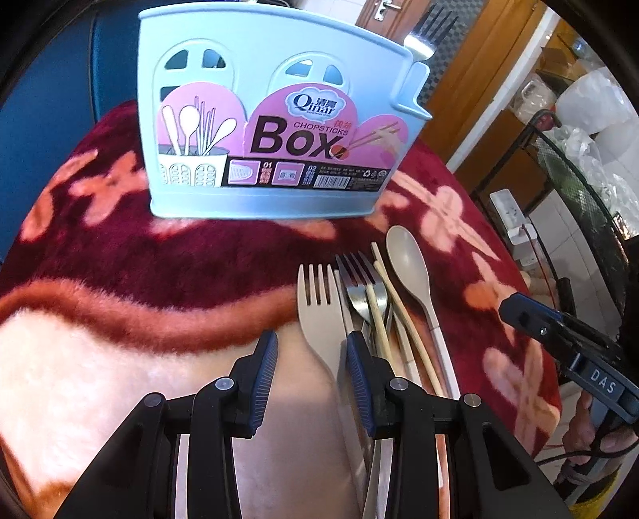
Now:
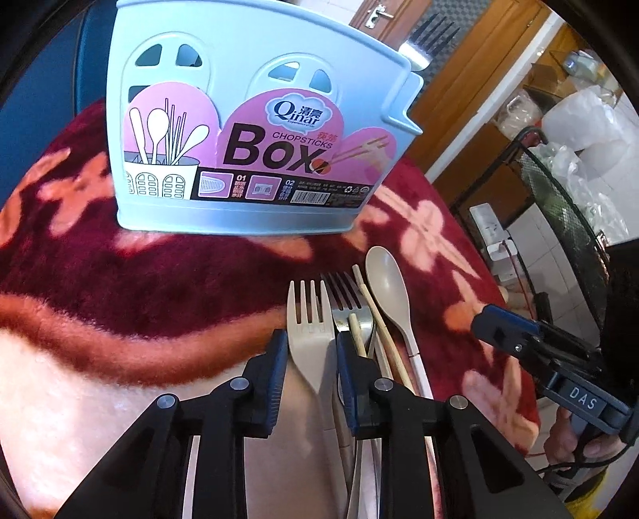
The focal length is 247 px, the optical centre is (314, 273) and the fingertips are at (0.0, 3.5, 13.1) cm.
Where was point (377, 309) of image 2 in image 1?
[394, 286]
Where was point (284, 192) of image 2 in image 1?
[308, 177]
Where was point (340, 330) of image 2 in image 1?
[356, 309]
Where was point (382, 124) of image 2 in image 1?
[393, 111]
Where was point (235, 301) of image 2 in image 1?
[265, 276]
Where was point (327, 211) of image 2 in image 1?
[348, 195]
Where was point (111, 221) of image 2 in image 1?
[145, 210]
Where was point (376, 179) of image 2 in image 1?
[392, 164]
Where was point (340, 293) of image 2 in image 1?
[355, 272]
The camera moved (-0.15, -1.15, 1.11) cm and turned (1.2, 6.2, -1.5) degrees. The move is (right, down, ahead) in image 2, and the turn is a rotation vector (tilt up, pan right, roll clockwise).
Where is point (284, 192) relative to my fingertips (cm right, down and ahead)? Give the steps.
In image 1: (308, 177)
Lens distortion: too large to triangulate
Depth by eye ≈ 14.5 cm
Right of the camera ≈ -1.8 cm
Down from the camera ≈ -5.0 cm
Offset = (right, down, depth) - fingertips = (-1.8, -5.0, 14.5) - (0.0, 3.5, 13.1) = (-1.8, -8.5, 1.4) cm
Is that point where the fingertips would close? no
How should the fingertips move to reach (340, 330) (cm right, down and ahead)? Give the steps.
In image 1: (356, 309)
Lens distortion: too large to triangulate
Depth by eye ≈ 12.8 cm
Right of the camera = (x - centre x) · depth / focal length = (340 - 314) · 12.8 / 247 = 1.3 cm
Down from the camera = (y - centre y) · depth / focal length = (330 - 273) · 12.8 / 247 = 3.0 cm
Offset = (right, down, depth) - fingertips = (1.3, 3.0, 12.8) - (0.0, 3.5, 13.1) = (1.3, -0.5, -0.3) cm
Is that point where the fingertips would close? yes
